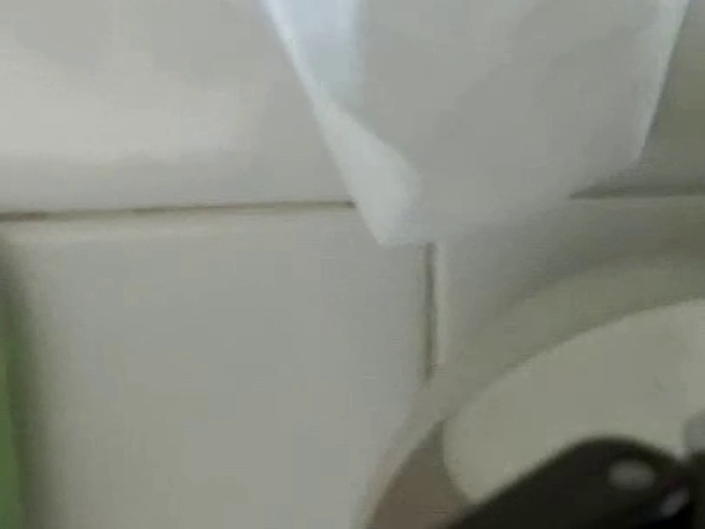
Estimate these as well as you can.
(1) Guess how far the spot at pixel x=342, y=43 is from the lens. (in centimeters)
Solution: 19 centimeters.
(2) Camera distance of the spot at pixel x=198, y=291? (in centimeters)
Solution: 28 centimeters.
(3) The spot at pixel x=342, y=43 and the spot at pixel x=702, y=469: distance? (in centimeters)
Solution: 9 centimeters.
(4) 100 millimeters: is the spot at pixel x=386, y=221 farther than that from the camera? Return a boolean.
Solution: True
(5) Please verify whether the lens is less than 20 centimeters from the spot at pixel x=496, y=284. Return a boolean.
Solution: False
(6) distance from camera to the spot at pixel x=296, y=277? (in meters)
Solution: 0.27 meters.
